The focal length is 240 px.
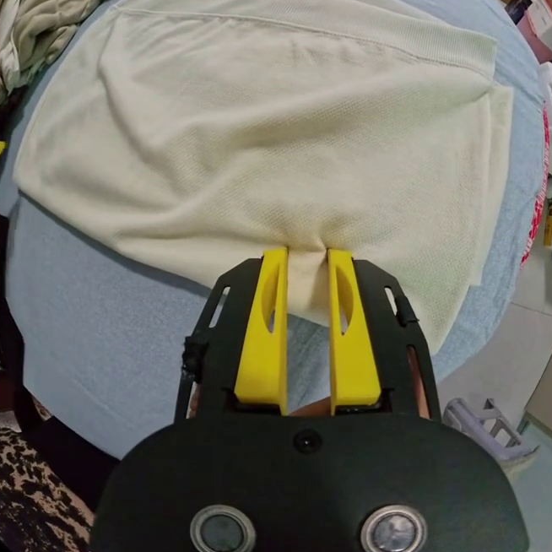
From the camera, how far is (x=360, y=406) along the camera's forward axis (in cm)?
6.0

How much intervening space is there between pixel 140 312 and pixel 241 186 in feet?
0.50

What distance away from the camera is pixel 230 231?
0.17 meters

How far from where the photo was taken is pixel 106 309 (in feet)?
0.71

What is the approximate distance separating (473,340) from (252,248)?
22.8 cm

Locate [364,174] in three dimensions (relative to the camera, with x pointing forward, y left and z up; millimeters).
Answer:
(163, -67, 79)

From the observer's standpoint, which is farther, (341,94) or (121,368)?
(121,368)

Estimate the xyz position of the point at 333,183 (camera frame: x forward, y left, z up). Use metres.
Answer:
(0.164, -0.042, 0.070)

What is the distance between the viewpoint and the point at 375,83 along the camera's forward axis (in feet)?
0.51

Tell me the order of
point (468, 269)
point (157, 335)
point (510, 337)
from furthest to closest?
point (510, 337), point (157, 335), point (468, 269)

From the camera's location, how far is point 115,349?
0.725ft

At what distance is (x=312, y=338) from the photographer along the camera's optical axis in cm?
19.3

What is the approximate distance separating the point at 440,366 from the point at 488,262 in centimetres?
11.2

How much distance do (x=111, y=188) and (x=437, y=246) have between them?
286 millimetres

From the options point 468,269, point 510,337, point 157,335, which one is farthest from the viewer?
point 510,337

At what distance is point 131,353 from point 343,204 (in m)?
0.25

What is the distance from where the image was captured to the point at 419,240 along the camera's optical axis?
6.30 inches

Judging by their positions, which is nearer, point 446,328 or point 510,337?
point 446,328

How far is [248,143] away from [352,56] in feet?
0.46

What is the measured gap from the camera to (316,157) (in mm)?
166

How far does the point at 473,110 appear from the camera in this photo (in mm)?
141

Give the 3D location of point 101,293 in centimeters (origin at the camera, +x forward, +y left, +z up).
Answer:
(21.5, 18.6, -2.0)

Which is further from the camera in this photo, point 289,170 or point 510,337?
point 510,337
